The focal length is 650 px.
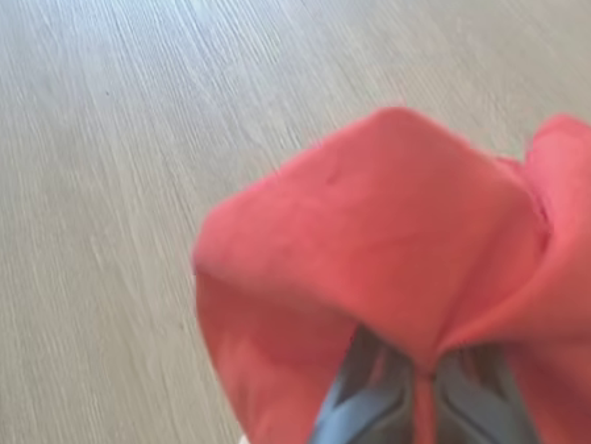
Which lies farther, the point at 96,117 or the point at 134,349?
the point at 96,117

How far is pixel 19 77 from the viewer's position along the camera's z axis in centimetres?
77.6

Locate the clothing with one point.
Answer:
(462, 297)

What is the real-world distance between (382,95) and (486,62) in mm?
103

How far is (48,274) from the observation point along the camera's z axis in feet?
2.080

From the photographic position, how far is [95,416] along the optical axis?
0.551 meters

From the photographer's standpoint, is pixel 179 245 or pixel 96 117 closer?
pixel 179 245

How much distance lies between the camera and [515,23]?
0.597 metres

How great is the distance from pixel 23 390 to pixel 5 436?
0.037 metres

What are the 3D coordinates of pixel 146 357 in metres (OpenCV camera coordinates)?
(-0.117, 0.110, 0.560)

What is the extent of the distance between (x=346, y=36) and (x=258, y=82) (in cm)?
9.9

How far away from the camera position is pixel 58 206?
2.194ft

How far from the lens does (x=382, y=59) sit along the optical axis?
62.9 centimetres

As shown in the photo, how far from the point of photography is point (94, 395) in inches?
22.07

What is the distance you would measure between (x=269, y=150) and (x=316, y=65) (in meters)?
0.106

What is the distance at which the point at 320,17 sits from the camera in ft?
2.231

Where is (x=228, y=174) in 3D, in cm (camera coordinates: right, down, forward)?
(-5.9, -4.3, 62.1)
